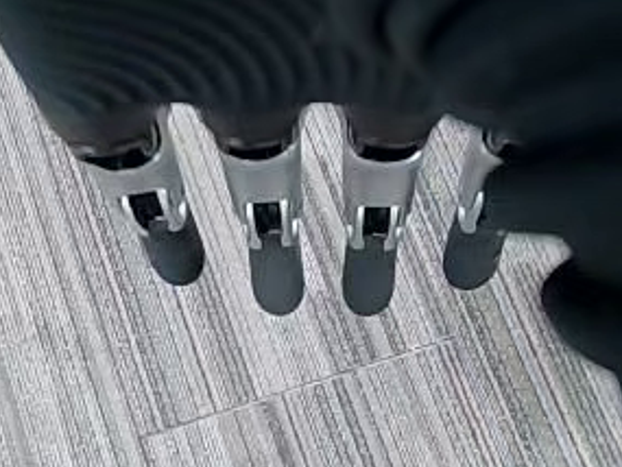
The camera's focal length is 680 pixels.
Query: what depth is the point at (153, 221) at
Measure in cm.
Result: Somewhere near 15.2 cm.
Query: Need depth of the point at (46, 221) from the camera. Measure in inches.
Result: Estimated at 24.2 in.
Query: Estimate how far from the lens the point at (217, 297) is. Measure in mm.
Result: 601 mm from the camera.
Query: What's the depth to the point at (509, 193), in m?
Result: The camera is 0.078 m from the point at (509, 193).
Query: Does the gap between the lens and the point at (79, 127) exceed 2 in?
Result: Yes
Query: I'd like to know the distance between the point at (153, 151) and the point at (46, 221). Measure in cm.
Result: Around 52.6 cm.
